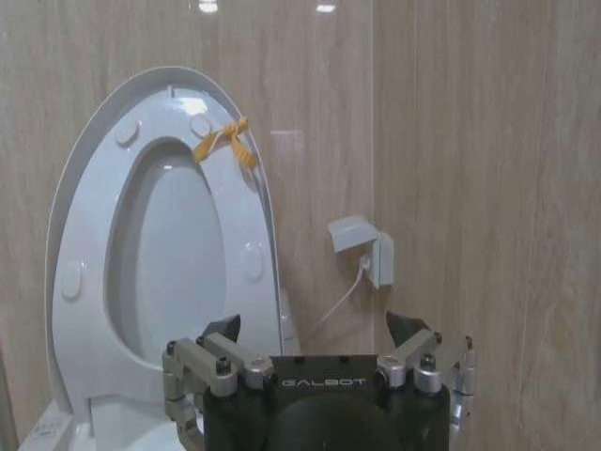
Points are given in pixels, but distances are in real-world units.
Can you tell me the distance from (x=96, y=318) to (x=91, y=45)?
1.887 ft

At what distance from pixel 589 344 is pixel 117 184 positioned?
66.5 cm

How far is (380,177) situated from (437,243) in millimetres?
286

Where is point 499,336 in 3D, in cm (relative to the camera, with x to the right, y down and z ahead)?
(28.2, 11.5, 42.9)

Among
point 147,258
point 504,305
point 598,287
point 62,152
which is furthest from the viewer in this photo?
point 62,152

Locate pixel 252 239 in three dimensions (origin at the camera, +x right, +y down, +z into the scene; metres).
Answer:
(-0.085, 0.012, 0.516)

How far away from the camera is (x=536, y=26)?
14.10 inches

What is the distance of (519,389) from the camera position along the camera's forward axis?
0.396 m

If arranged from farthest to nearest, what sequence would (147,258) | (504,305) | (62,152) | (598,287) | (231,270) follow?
1. (62,152)
2. (147,258)
3. (231,270)
4. (504,305)
5. (598,287)

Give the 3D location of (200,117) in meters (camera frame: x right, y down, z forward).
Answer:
(-0.181, -0.149, 0.538)

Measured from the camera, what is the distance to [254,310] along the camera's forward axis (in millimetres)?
509

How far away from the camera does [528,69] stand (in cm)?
37.1

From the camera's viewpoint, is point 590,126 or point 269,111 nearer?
point 590,126

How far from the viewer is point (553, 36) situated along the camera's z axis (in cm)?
33.9

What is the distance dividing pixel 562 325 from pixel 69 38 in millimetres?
1078

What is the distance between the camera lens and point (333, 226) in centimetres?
79.1

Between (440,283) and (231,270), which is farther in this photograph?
(440,283)

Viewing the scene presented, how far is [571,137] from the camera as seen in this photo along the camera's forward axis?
321 millimetres

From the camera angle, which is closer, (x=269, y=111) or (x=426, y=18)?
(x=426, y=18)

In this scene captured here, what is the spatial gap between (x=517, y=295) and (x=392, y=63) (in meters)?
0.509

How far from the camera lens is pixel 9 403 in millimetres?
841

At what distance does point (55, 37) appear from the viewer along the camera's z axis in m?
0.763

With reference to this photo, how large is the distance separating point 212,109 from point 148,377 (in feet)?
1.215
